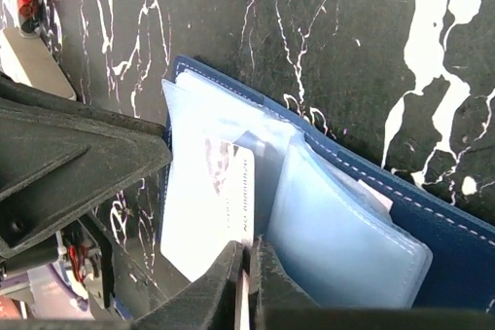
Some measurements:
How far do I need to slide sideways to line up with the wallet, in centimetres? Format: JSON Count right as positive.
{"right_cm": 3.6}
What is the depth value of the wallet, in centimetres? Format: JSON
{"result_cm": 10.8}
